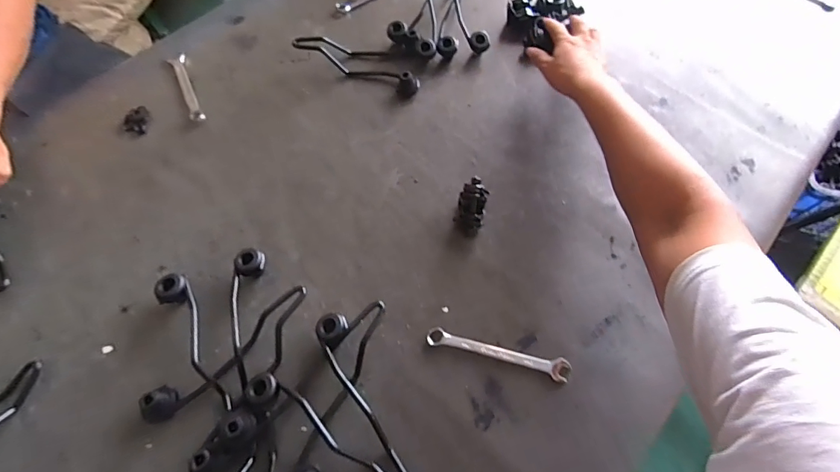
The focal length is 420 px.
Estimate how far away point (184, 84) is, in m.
0.65
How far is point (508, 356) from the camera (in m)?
0.49
